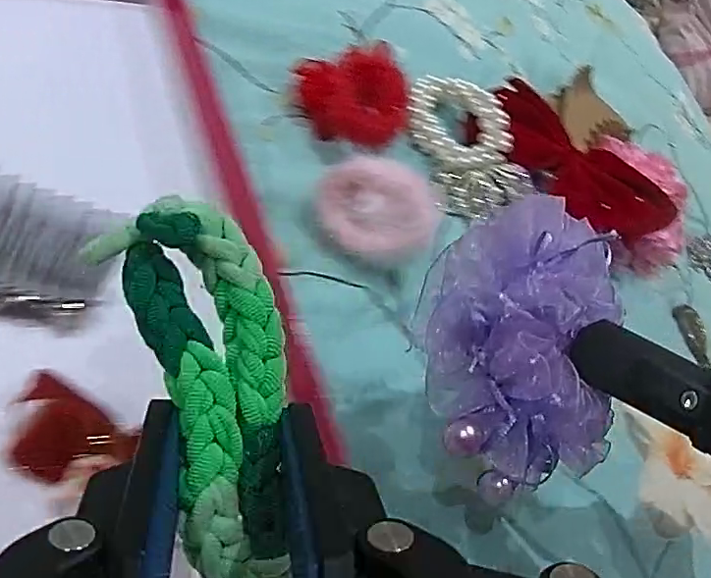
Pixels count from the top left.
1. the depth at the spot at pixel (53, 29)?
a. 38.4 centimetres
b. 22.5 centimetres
b.
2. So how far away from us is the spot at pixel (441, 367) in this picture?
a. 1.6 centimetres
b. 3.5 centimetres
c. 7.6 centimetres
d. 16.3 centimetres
d.
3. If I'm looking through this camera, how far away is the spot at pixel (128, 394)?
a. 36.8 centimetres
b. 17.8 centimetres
b.
